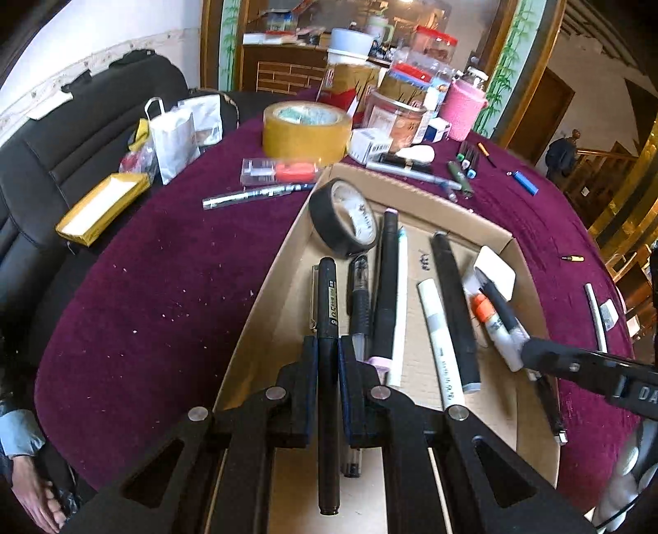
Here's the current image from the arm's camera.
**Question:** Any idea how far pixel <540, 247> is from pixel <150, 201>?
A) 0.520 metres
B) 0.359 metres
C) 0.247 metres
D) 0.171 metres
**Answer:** A)

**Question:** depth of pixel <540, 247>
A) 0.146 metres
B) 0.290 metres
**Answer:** B)

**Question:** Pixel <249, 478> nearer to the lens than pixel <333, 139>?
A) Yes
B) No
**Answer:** A)

